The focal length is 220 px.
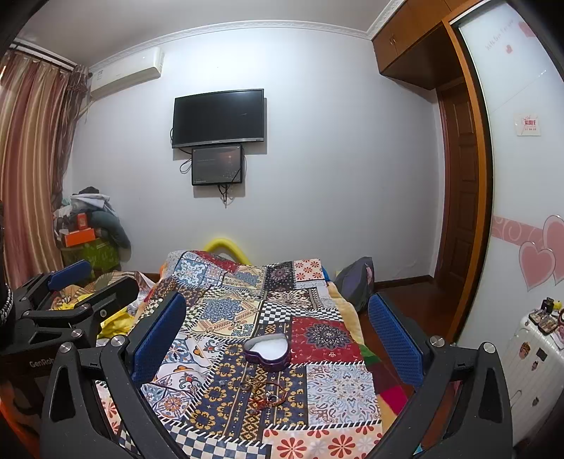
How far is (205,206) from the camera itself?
5.413ft

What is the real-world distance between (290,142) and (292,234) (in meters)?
0.722

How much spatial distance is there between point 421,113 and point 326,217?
1.456 m

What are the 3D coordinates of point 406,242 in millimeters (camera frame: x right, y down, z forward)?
(1238, 81, 1787)

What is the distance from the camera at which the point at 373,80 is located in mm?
1454

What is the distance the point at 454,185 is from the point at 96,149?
3.403 meters

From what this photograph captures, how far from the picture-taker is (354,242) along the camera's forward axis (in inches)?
69.31

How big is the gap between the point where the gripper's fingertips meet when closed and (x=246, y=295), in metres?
0.707

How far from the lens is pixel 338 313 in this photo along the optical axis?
0.646 metres

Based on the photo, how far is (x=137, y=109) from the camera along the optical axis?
1.430 meters

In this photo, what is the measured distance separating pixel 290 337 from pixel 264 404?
0.211m

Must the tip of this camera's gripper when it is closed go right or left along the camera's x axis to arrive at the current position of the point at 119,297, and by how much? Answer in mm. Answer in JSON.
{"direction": "left", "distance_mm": 103}

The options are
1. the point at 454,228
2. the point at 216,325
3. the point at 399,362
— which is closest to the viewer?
the point at 399,362

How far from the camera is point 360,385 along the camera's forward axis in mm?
299

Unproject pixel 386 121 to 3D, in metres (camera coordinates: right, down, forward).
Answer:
(0.979, -0.974, 1.543)

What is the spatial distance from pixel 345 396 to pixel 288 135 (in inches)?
64.50

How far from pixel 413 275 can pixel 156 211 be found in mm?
2504

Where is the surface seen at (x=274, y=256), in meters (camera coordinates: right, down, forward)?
(-0.005, 0.183, 1.755)

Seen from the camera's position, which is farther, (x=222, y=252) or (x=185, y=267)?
(x=222, y=252)

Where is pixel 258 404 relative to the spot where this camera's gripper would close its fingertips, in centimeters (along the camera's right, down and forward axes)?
(-2.9, 25.1, 15.4)

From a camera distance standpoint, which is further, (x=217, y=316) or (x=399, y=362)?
(x=217, y=316)

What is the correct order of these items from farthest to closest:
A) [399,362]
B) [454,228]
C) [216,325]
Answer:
1. [454,228]
2. [216,325]
3. [399,362]

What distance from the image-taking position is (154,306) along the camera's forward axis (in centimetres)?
65.0

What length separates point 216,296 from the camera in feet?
2.475

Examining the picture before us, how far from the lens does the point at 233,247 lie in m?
1.694

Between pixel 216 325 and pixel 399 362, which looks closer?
pixel 399 362

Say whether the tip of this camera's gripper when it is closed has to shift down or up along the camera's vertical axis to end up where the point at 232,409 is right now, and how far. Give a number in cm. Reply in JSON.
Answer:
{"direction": "down", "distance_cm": 25.4}
